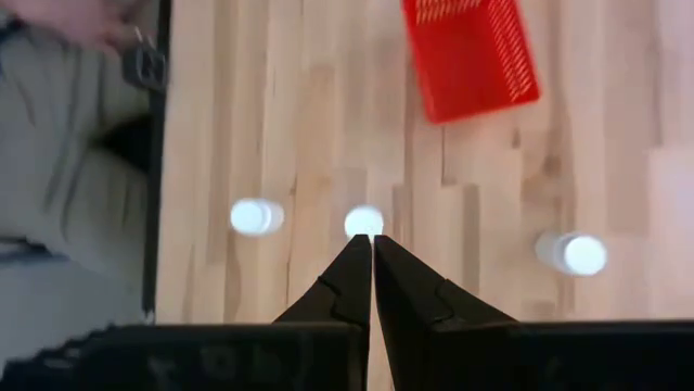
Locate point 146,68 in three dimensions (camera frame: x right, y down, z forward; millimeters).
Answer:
(-250, -157, 442)

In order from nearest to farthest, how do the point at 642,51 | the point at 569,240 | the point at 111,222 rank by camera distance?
the point at 569,240, the point at 642,51, the point at 111,222

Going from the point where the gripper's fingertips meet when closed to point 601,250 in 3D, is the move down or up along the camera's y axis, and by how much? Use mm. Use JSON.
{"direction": "down", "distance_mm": 36}

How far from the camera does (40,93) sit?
0.589 m

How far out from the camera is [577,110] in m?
0.398

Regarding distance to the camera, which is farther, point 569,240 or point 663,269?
point 663,269

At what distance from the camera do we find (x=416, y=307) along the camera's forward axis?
6.4cm

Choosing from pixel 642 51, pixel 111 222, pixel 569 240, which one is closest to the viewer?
pixel 569 240

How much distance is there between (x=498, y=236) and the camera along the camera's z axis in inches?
15.82

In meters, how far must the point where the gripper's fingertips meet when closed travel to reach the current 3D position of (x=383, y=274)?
0.023

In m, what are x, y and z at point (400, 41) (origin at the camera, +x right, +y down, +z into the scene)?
(0.067, -0.183, 0.426)

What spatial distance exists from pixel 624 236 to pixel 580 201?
0.061 metres

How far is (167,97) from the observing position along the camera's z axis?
0.472 metres

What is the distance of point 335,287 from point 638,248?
465 millimetres

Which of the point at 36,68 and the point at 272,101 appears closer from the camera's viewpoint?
the point at 272,101

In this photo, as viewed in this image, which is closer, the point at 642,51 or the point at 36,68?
the point at 642,51

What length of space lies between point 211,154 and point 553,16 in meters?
0.445

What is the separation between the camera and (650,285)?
39.3 centimetres

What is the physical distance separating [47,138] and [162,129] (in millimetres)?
280

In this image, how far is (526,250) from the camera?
39.8 centimetres

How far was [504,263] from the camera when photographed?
0.403m

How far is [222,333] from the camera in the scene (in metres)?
0.035

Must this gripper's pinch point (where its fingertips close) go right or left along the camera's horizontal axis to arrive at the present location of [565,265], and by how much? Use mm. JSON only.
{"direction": "right", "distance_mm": 204}

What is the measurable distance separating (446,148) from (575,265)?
0.579 feet

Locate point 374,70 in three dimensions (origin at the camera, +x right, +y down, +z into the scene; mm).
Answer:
(36, -150, 429)

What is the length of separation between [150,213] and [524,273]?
19.10 inches

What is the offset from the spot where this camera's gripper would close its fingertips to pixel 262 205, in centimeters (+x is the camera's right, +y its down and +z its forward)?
(-10.0, -0.5, 27.4)
